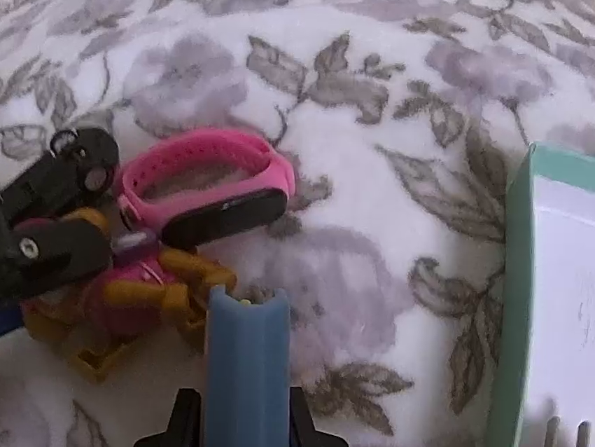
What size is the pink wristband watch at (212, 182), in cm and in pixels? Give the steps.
Physical span ≈ 6.1 cm
Edges: (120, 212), (284, 159)
Span in the image = √((284 − 120)² + (212 − 159)²) = 172 px
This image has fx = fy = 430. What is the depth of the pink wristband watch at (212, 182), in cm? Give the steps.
Depth = focal length × physical span / span in the image = 430 × 6.1 / 172 = 15.2 cm
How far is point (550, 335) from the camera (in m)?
0.116
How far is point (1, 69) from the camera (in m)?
0.258
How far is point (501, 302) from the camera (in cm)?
12.7
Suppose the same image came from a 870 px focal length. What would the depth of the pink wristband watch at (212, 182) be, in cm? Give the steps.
Depth = focal length × physical span / span in the image = 870 × 6.1 / 172 = 30.9 cm
